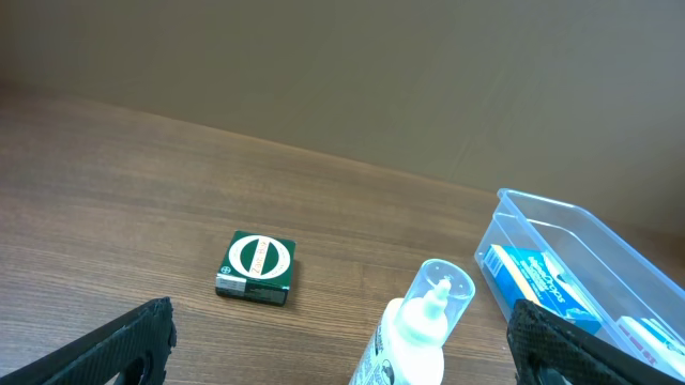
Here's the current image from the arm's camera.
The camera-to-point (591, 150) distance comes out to 62.7cm.
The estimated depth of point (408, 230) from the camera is 47.7cm.
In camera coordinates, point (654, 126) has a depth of 60.5cm.
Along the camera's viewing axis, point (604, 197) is 68.1cm out.
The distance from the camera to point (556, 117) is 59.3cm.
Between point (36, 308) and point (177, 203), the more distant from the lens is point (177, 203).
